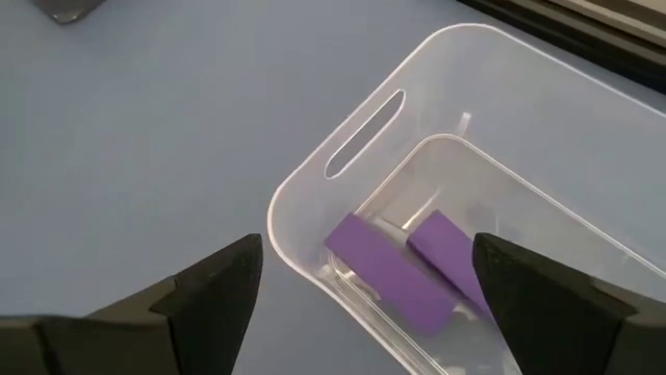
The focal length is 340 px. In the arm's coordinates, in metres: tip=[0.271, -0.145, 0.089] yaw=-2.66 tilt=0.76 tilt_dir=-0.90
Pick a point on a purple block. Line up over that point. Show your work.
Purple block: pixel (421, 298)
Where the gripper would land: (378, 278)
Gap right in the picture ≈ 0.022 m
Gap up in the picture ≈ -0.010 m
Picture right, in the arm's axes = (cos(yaw), sin(yaw)) = (cos(-2.66), sin(-2.66)) = (-0.886, -0.463)
Picture up, in the arm's axes = (-sin(yaw), cos(yaw)) = (0.463, -0.886)
Move = gap right · picture right + gap up · picture up = 0.022 · (-0.886, -0.463) + (-0.010) · (0.463, -0.886) = (-0.024, -0.001) m
New position = tip + move = (0.271, -0.145) + (-0.024, -0.001) = (0.247, -0.146) m
Length of the move = √((-0.024)² + (-0.001)²) = 0.024 m
Lined up before moving (within 0.02 m)? 0.024 ≥ 0.02, so no
